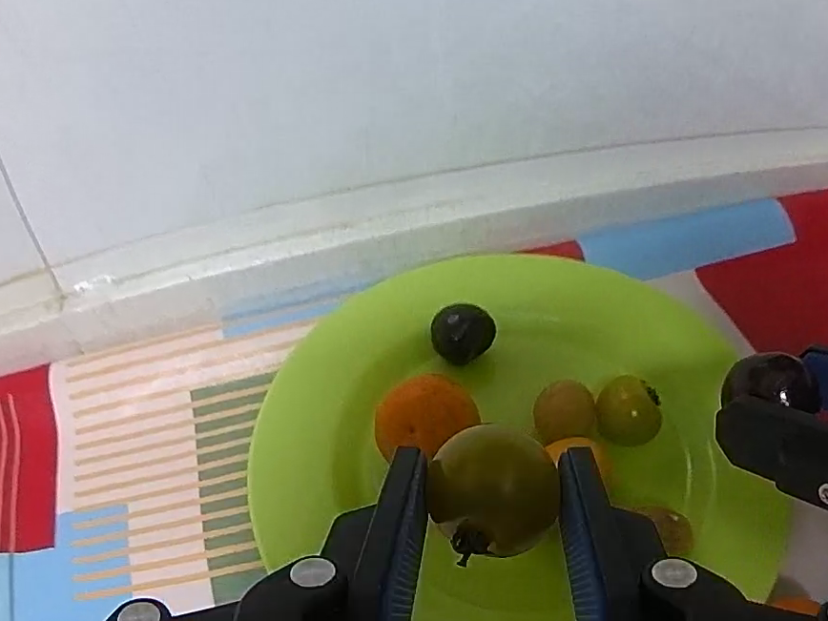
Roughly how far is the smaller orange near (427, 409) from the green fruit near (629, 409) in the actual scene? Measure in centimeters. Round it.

Close to 8 cm.

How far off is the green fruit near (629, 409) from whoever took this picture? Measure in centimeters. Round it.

23 cm from the camera.

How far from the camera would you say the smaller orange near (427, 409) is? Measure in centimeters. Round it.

About 21 cm.

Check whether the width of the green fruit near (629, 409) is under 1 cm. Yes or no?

No

